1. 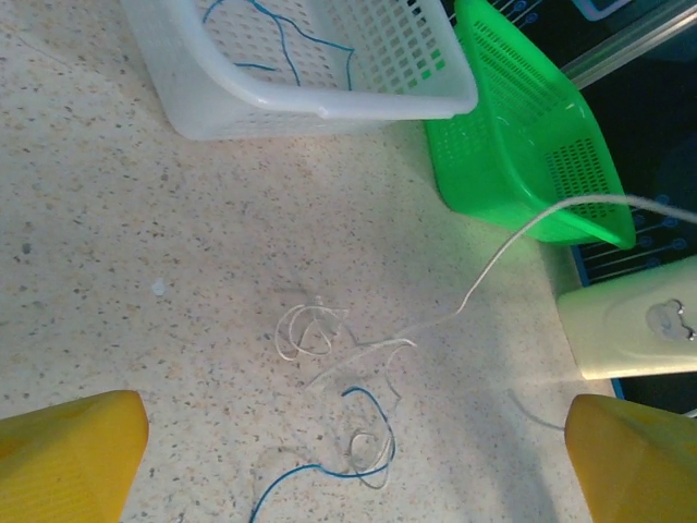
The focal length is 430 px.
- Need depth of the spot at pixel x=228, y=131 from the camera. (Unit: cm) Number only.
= 26.7
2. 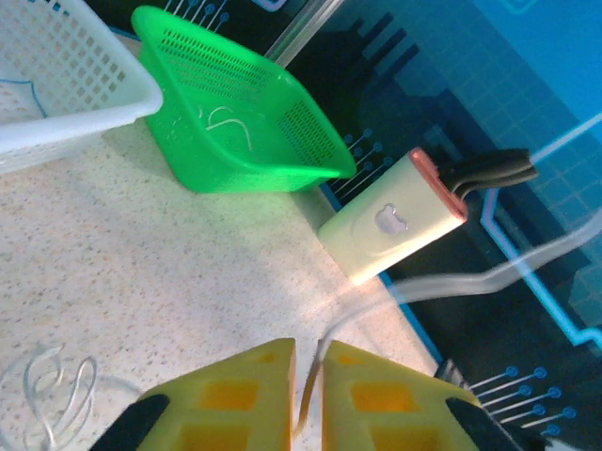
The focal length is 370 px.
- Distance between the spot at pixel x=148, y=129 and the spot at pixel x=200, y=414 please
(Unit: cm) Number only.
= 47.4
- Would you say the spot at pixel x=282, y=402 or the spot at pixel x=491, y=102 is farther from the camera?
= spot at pixel x=491, y=102
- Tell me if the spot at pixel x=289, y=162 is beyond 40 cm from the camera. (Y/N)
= Y.
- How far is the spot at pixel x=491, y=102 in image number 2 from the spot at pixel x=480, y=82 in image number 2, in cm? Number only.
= 4.2
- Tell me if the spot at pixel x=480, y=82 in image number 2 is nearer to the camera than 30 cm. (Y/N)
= N.
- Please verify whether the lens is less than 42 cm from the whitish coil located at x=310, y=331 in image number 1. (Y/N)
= Y.
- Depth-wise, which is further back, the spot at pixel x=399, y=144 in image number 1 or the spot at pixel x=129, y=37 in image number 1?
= spot at pixel x=399, y=144 in image number 1
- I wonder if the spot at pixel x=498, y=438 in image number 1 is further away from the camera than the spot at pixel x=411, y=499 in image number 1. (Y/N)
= Y.
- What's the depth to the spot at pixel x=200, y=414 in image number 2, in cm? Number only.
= 5.9
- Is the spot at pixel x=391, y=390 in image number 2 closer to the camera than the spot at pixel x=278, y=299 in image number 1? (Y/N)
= Y.
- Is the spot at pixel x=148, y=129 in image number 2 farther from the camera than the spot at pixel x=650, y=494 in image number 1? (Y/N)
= Y.
